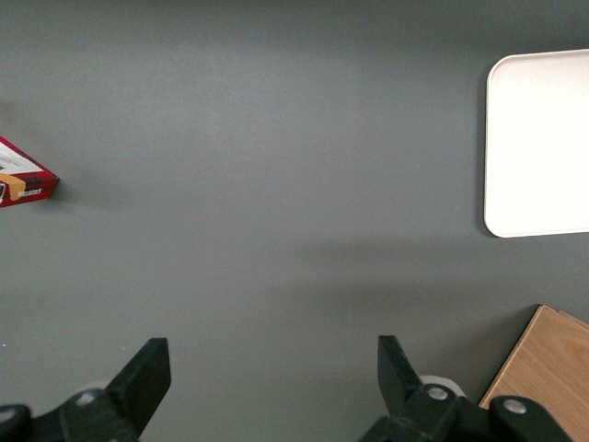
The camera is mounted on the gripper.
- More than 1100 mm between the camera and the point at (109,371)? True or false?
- False
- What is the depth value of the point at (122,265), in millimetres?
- Somewhere near 571 mm.
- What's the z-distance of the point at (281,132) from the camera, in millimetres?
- 530 mm, roughly.
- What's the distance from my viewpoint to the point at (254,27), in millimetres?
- 503 mm.
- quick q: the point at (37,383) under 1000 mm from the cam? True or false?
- True
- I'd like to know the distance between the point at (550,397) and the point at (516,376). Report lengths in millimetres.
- Roughly 63 mm in a straight line.
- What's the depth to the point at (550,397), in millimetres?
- Its depth is about 495 mm.
